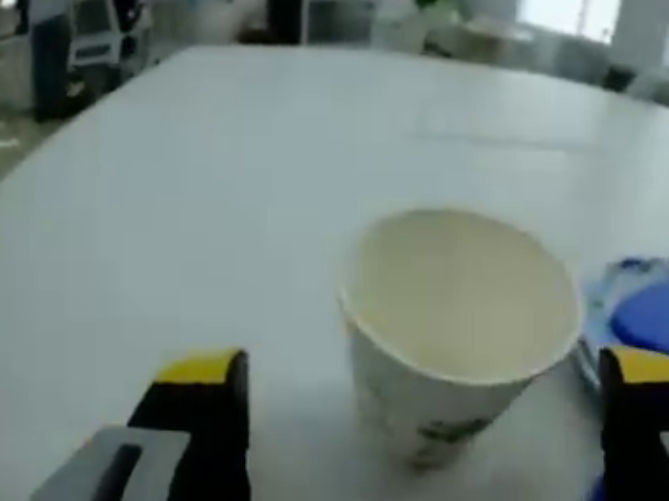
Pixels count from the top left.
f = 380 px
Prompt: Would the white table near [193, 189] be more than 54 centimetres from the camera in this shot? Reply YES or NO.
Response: NO

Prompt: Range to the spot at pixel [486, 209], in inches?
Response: That's 10.9 inches.

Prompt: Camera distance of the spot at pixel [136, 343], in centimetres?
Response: The depth is 16.6 centimetres.

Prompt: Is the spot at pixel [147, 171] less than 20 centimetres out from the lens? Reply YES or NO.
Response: NO

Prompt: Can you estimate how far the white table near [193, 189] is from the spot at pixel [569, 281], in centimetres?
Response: I'd say 26.5 centimetres.

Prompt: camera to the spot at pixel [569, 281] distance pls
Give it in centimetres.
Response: The camera is 9.6 centimetres from the spot at pixel [569, 281].

